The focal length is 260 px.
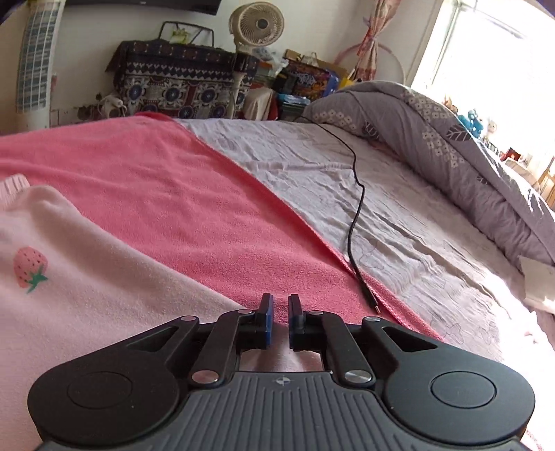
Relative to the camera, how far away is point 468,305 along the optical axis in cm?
26.3

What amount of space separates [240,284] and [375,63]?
2320 millimetres

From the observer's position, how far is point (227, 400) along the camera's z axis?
0.151ft

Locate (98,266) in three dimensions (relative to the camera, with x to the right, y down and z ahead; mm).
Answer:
(-110, 16, 127)

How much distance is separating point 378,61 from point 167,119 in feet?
7.129

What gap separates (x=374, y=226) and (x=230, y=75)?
1250 mm

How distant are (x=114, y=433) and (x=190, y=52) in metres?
1.348

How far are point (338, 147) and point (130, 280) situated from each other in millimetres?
542

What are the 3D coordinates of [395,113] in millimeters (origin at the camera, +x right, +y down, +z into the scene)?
(327, -366, 636)

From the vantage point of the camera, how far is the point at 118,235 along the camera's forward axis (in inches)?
6.59

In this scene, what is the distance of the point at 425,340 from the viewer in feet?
0.227

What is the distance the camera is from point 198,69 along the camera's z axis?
1.023 m

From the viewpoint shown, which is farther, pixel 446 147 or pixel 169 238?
pixel 446 147

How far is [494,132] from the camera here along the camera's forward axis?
69.38 inches

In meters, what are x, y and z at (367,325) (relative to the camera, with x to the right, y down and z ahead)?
(0.030, 0.031, 0.087)

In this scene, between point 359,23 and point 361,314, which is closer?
point 361,314

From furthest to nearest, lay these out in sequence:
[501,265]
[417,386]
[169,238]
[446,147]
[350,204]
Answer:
[446,147]
[501,265]
[350,204]
[169,238]
[417,386]

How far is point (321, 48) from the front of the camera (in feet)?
5.824

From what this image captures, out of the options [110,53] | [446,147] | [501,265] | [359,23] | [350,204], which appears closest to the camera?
[350,204]

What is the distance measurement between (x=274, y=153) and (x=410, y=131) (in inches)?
17.87

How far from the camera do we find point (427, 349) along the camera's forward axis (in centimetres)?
6.7

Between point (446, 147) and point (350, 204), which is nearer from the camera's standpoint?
point (350, 204)

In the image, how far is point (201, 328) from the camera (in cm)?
8.8
